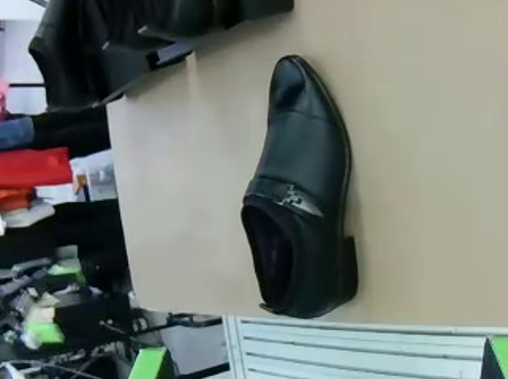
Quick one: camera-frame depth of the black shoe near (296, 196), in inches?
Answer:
21.7 inches
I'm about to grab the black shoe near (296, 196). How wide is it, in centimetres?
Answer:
9.7 centimetres
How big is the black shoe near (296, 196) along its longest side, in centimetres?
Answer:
26.8 centimetres
